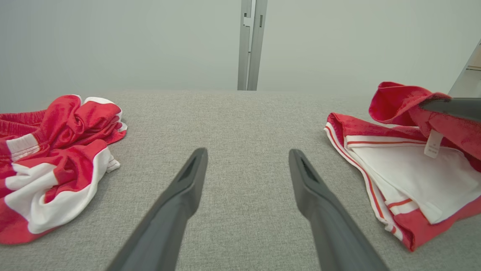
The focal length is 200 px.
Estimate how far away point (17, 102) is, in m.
0.686
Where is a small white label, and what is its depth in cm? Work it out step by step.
Position in the image: (433, 144)
Endpoints: (429, 156), (437, 132)
Span in pixels = √((437 - 429)² + (156 - 132)²) = 25 px
Real span ≈ 3.1 cm
Depth = focal length × real span / span in pixels = 200 × 3.1 / 25 = 24.8 cm
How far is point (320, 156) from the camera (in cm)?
27.7
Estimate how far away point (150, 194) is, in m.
0.214
